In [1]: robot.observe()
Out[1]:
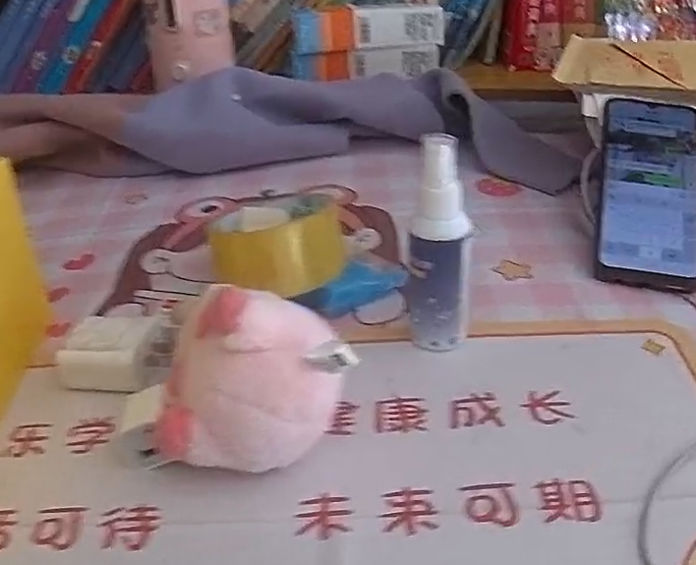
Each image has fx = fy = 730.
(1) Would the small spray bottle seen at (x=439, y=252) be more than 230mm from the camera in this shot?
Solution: Yes.
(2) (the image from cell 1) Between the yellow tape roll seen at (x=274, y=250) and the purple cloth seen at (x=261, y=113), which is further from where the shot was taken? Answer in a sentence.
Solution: For the purple cloth seen at (x=261, y=113) versus the yellow tape roll seen at (x=274, y=250), the deeper object is the purple cloth.
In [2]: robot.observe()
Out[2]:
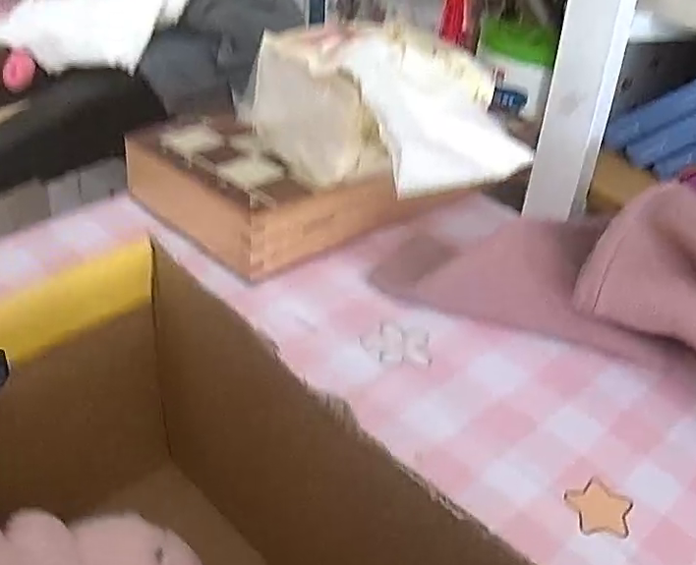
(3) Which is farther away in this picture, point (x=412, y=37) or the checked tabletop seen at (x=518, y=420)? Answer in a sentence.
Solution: Ranking point (x=412, y=37) and the checked tabletop seen at (x=518, y=420) by depth, the farther comes out as point (x=412, y=37).
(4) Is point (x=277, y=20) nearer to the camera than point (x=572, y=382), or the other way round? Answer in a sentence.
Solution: Of the two, point (x=572, y=382) and point (x=277, y=20), the one nearest the camera is point (x=572, y=382).
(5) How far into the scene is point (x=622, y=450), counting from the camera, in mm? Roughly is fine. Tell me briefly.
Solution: Point (x=622, y=450) has a depth from the camera of 347mm.
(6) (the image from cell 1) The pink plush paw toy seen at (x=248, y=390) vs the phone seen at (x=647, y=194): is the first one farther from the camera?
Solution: No.
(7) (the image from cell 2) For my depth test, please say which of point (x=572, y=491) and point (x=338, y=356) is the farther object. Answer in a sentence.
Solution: Comparing point (x=572, y=491) with point (x=338, y=356), the object at greater depth is point (x=338, y=356).
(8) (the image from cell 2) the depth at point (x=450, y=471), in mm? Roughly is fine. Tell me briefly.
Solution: The camera sees point (x=450, y=471) at a depth of 328mm.
